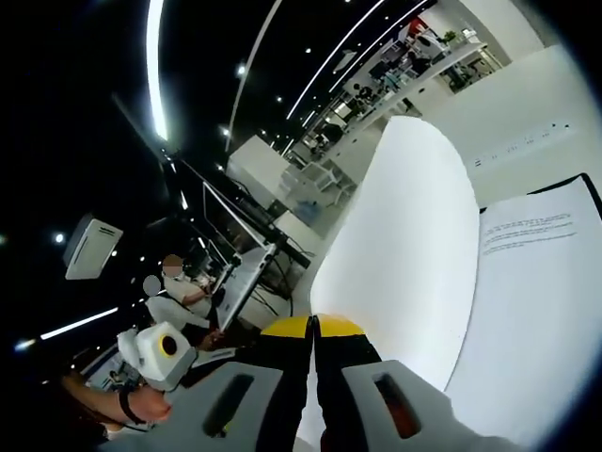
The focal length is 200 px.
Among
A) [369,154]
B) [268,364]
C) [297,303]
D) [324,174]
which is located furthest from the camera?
[324,174]

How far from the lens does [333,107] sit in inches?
174.47

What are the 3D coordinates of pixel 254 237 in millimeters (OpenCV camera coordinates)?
(-147, 20, 528)

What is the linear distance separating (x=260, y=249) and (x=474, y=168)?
57.5 cm

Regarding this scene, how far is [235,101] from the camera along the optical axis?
2.827 metres

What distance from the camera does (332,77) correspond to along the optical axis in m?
4.284

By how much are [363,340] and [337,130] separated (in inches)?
196.93

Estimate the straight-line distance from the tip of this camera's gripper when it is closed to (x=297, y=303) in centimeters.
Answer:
39.5

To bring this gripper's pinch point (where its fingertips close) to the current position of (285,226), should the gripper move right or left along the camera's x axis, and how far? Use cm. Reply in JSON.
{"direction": "left", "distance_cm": 23.2}

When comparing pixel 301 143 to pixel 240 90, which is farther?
pixel 301 143

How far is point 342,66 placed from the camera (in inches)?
157.43

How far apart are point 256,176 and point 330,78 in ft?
11.384

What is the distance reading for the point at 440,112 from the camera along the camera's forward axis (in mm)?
547

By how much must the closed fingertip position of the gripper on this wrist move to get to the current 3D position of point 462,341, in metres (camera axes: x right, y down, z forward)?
(0.140, 0.042, -0.004)

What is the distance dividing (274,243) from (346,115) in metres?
5.073

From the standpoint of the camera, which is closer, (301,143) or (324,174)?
(324,174)

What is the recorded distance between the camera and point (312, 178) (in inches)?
133.89

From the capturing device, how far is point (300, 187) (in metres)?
3.819

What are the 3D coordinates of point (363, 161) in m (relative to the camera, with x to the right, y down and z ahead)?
(0.725, -0.906, 2.438)

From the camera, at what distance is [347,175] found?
278.9 centimetres

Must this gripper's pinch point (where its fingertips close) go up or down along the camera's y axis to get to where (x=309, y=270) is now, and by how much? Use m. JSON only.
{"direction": "down", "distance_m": 0.060}

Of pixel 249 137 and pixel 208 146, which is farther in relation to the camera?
pixel 249 137

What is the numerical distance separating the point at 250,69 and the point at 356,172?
99.46 inches

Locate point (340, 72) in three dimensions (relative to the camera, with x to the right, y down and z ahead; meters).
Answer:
(0.895, -4.354, 4.138)

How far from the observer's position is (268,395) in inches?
1.68

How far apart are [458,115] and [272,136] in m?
5.063

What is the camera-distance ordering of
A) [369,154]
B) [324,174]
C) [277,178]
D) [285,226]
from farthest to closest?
1. [277,178]
2. [324,174]
3. [369,154]
4. [285,226]
